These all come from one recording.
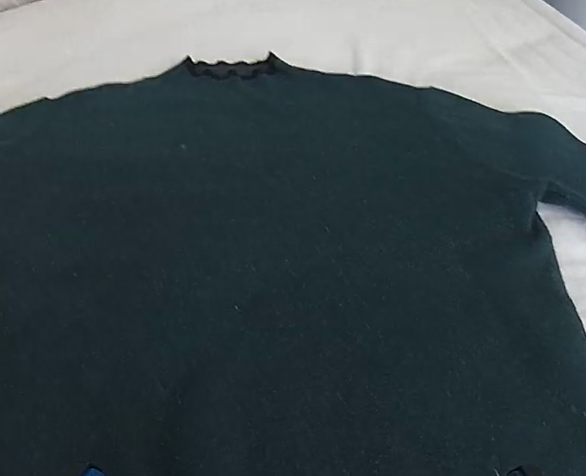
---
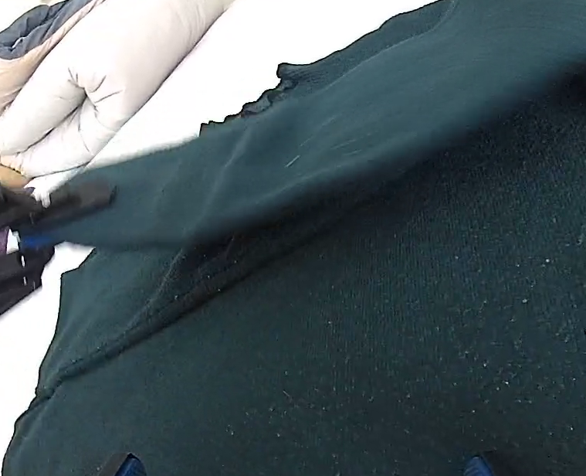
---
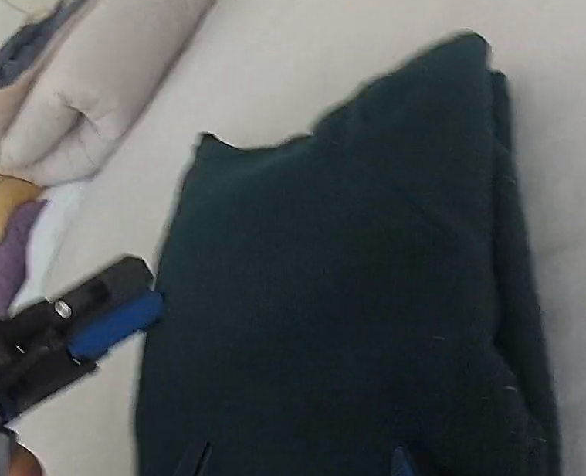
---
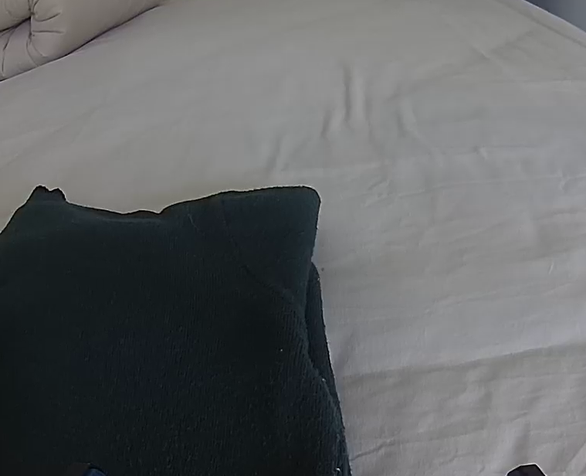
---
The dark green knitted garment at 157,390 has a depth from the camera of 23.1 centimetres.
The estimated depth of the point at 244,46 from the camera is 80.4 centimetres.
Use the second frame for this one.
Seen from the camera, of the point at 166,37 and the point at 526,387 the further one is the point at 166,37.
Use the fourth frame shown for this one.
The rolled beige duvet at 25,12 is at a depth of 101.3 centimetres.
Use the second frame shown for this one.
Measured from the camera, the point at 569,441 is 9.5 centimetres away.
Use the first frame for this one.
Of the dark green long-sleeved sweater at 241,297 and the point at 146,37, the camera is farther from the point at 146,37.
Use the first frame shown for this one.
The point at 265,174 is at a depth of 42.6 centimetres.
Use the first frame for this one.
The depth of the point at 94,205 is 39.9 centimetres.
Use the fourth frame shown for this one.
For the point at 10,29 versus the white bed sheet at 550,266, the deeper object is the point at 10,29.
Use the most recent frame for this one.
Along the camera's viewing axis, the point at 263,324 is 25.6 centimetres out.
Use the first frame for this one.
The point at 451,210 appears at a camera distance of 39.4 centimetres.
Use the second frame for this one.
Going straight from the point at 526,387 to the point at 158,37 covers 125.7 centimetres.
